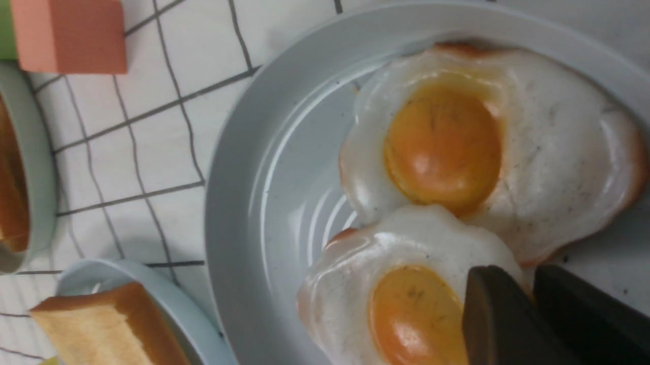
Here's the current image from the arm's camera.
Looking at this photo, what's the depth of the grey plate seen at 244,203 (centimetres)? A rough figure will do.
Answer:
It's roughly 19 centimetres from the lens.
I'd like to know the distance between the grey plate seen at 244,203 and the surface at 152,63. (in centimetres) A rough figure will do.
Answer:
It comes to 9 centimetres.
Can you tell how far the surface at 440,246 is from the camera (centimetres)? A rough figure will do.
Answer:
Around 12 centimetres.
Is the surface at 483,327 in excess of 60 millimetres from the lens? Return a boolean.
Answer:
true
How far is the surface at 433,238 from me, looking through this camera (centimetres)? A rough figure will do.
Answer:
13 centimetres from the camera.
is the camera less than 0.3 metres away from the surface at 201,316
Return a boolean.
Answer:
true
